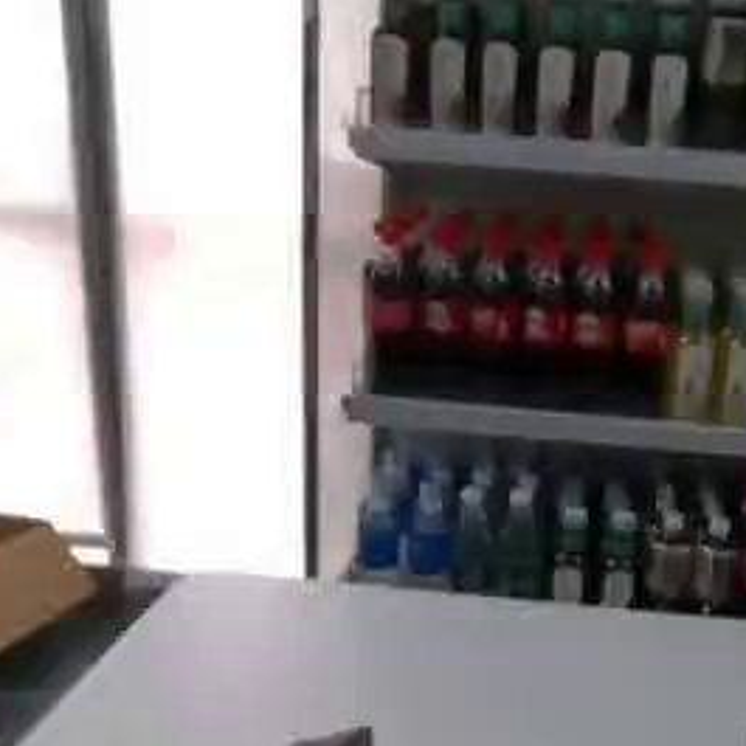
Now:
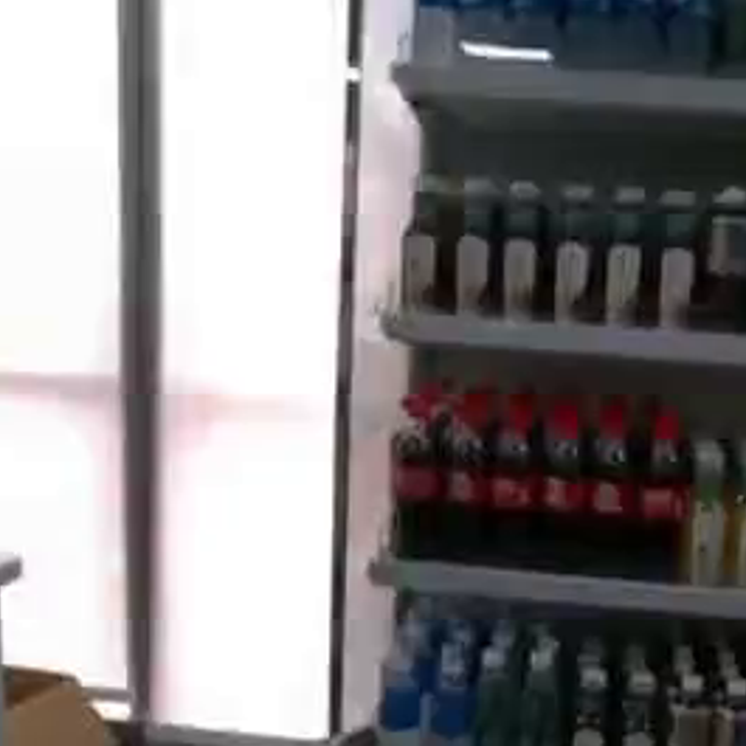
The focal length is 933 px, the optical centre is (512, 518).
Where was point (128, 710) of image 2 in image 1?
[106, 555]
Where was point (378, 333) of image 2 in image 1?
[346, 150]
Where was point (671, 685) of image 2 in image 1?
[652, 523]
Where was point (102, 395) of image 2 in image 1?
[61, 221]
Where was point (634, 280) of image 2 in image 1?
[623, 90]
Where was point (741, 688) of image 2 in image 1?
[723, 526]
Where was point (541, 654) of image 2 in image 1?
[522, 492]
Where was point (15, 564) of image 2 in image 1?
out of view
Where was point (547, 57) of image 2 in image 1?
out of view
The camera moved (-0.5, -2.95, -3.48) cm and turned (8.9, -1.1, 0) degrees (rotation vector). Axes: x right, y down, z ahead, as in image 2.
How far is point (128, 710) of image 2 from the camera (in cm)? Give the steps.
Same point in image 1: (106, 555)
Lens distortion: small
Without the rotation = (106, 555) rotated by (-8.9, 1.1, 0) degrees = (120, 701)
Shift in y = 701 - 710 = -9 px, too small to triangulate
Depth by eye ~ 215.3 cm
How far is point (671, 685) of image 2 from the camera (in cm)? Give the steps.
Same point in image 1: (652, 523)
Lens distortion: small
Without the rotation = (652, 523) rotated by (-8.9, 1.1, 0) degrees = (672, 669)
Shift in y = 669 - 685 = -16 px
Pixels from centre = 669 - 518 = 151 px
Depth = (focal length * move down - pixels from centre * move ahead) / shift = (933 * (-2.95) - 151 * (-3.48)) / (-16) = (-2752.35 - (-525.48)) / (-16) = -2226.87 / (-16) = 139.2 cm
